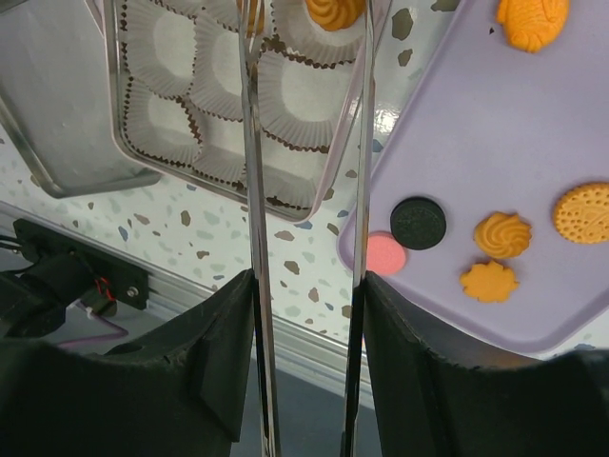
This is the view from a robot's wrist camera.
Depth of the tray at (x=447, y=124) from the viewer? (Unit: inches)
11
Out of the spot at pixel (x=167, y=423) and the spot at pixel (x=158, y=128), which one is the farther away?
spot at pixel (x=158, y=128)
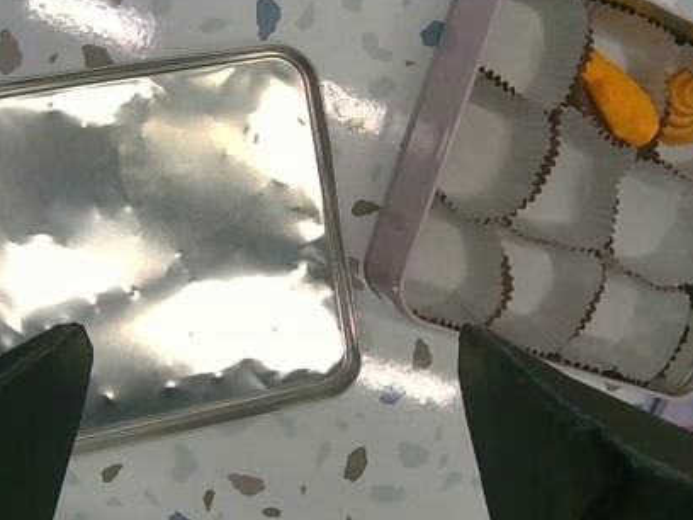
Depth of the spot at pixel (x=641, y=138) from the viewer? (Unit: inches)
14
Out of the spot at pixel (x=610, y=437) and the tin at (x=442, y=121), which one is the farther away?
tin at (x=442, y=121)
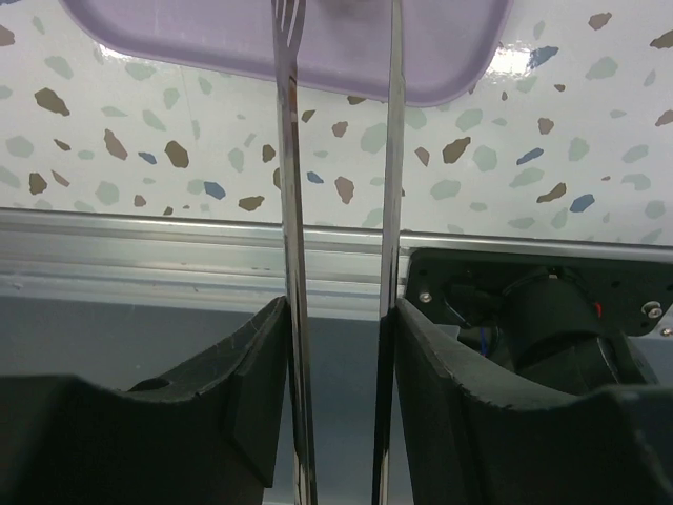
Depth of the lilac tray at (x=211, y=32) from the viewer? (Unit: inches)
9
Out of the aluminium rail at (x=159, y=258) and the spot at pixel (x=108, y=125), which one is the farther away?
aluminium rail at (x=159, y=258)
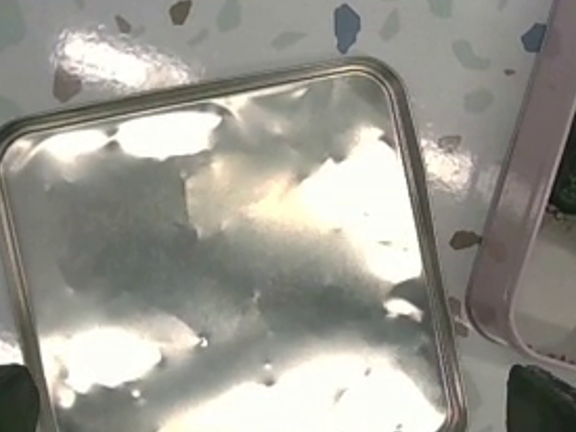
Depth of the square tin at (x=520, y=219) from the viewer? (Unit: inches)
13
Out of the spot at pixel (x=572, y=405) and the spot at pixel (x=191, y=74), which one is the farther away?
spot at pixel (x=191, y=74)
